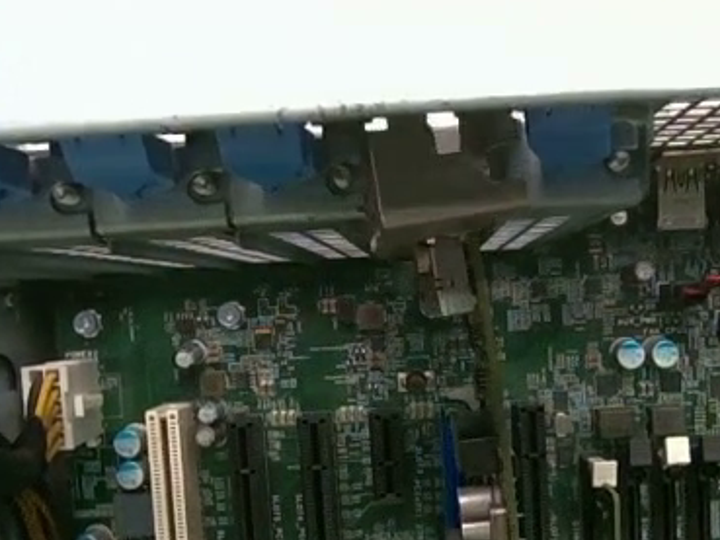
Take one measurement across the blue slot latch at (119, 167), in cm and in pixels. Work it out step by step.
True span ≈ 1.4 cm
Edges: (67, 167), (174, 167)
Span in pixels = 174 − 67 = 107 px
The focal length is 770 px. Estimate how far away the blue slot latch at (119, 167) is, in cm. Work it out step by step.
Depth = focal length × true span ÷ span in pixels = 770 × 1.4 ÷ 107 = 10.1 cm
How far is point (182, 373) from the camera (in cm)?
22.2
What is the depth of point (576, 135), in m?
0.103
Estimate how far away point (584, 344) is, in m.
0.223
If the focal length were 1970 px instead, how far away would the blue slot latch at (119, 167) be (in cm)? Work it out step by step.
Depth = focal length × true span ÷ span in pixels = 1970 × 1.4 ÷ 107 = 25.8 cm
